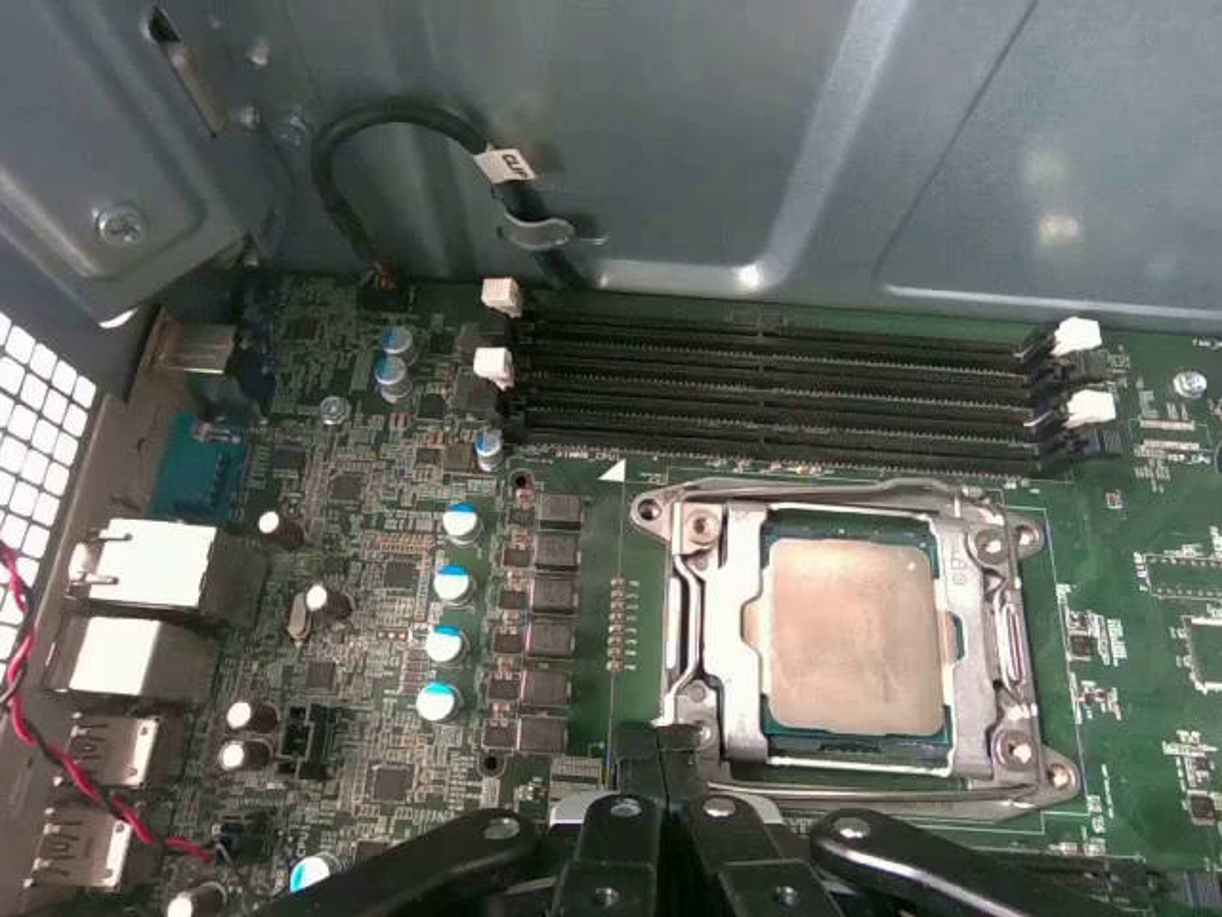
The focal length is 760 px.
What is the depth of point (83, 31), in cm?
11.0
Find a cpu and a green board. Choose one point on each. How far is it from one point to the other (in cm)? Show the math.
Cpu: at (856, 633), depth ~ 17.0 cm
Green board: at (1144, 629), depth ~ 18.1 cm
Difference in the image plane ~ 7.4 cm
Depth difference = 18.1 - 17.0 = 1.1 cm
Straight-line distance = sqrt(difference in the image plane**2 + depth difference**2) = sqrt(7.4**2 + 1.1**2) = 7.5 cm
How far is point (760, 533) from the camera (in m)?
0.181
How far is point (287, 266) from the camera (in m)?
0.207
